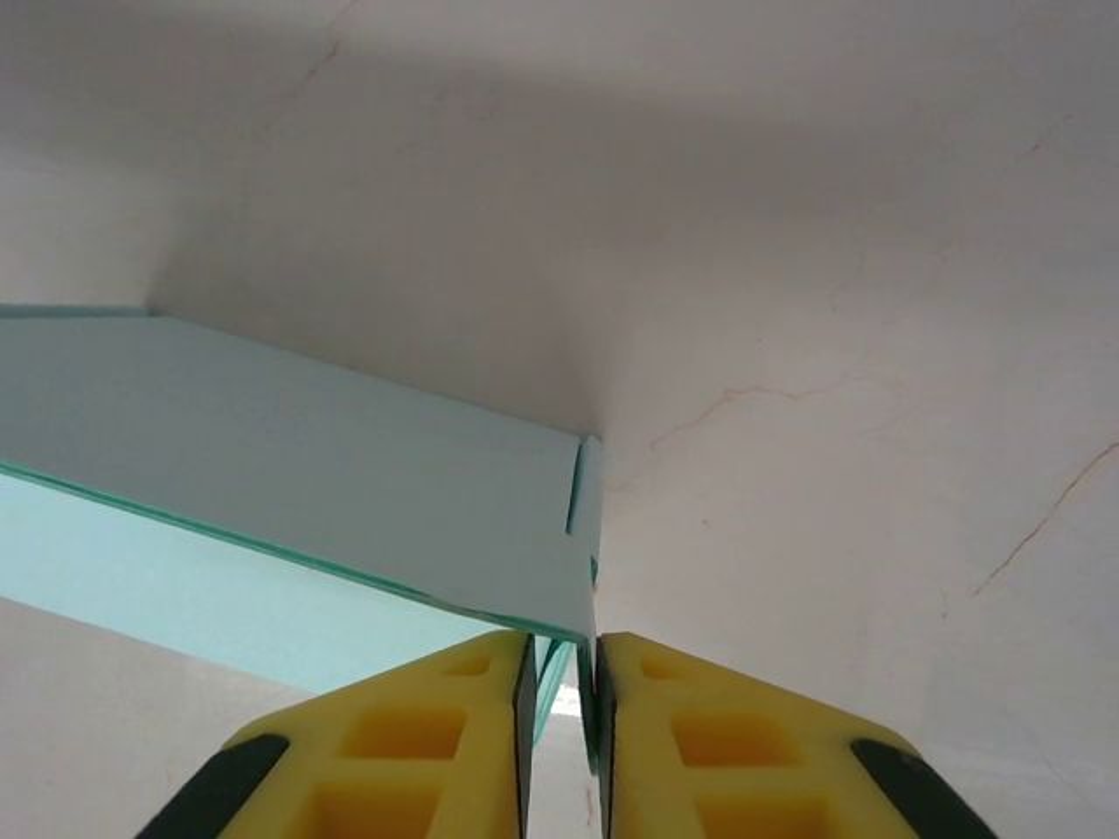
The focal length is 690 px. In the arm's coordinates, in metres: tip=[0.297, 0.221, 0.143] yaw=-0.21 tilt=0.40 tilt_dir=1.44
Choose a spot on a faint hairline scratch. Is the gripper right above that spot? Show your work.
Faint hairline scratch: at (1112, 446)
Where the gripper would land: (576, 495)
Error right in the picture ≈ 0.168 m
Error up in the picture ≈ 0.017 m
Picture right, in the arm's axes = (cos(yaw), sin(yaw)) = (cos(-0.21), sin(-0.21)) = (0.978, -0.208)
Picture up, in the arm's axes = (-sin(yaw), cos(yaw)) = (0.208, 0.978)
Move = error right × picture right + error up × picture up = 0.168 × (0.978, -0.208) + 0.017 × (0.208, 0.978) = (0.168, -0.018) m
Target = tip + move = (0.297, 0.221) + (0.168, -0.018) = (0.465, 0.203) m
Length of the move = √(0.168² + (-0.018)²) = 0.169 m
Lined up (within 0.02 m)? 0.169 ≥ 0.02, so no
